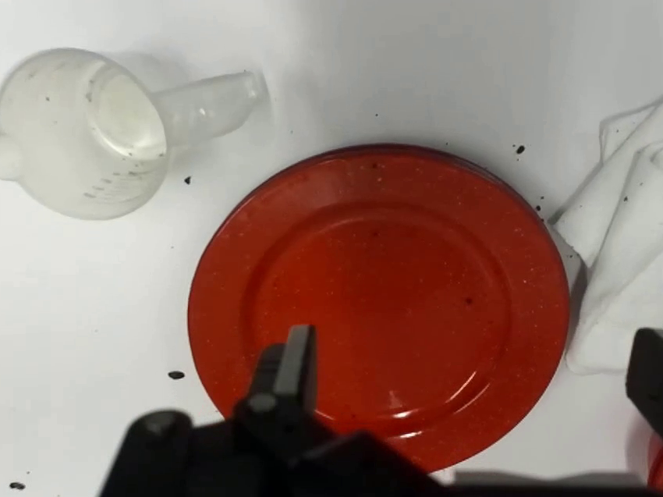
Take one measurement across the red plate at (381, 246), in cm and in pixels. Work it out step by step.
True span ≈ 25.1 cm
Opposite edges: (208, 247), (562, 347)
Span in pixels = √((562 − 208)² + (347 − 247)²) = 368 px
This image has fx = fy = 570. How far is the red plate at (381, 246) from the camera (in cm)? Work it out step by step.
Depth = focal length × true span / span in pixels = 570 × 25.1 / 368 = 38.9 cm
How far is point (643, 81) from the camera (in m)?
0.353
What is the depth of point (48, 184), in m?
0.294
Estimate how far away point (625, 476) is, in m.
0.493
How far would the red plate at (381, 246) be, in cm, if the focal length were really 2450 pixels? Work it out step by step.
Depth = focal length × true span / span in pixels = 2450 × 25.1 / 368 = 167.1 cm
